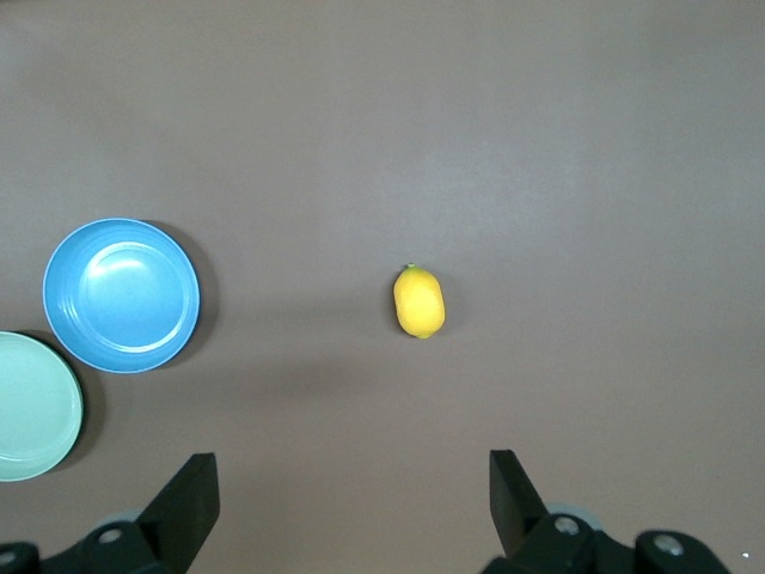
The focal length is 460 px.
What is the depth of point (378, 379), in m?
0.616
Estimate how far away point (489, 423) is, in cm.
62.1
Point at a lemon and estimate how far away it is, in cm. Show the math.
Location: (421, 311)
Opposite edges: (411, 264), (426, 337)
Size in the image = √((426 - 411)² + (337 - 264)²) = 75 px
Real size ≈ 9.2 cm
Depth = focal length × real size / size in the image = 460 × 9.2 / 75 = 56.4 cm
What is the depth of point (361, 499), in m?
0.631
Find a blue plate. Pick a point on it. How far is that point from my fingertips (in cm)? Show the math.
Where the fingertips would meet: pixel (354, 457), depth ≈ 16.4 cm
Blue plate: pixel (121, 286), depth ≈ 59.5 cm
Forward = object depth - fingertip depth = 59.5 - 16.4 = 43.1 cm
Right of the fingertips ≈ -33.1 cm
Down from the fingertips ≈ -6.3 cm
Straight-line distance = √(forward² + right² + down²) = √(43.1² + (-33.1)² + (-6.3)²) = 54.7 cm
